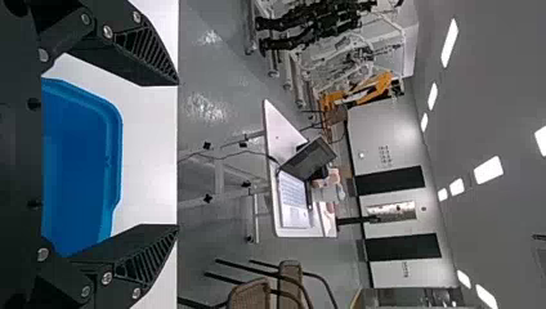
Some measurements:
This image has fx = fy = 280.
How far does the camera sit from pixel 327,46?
16.2 feet
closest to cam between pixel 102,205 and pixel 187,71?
pixel 102,205
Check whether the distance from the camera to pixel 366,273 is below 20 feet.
no
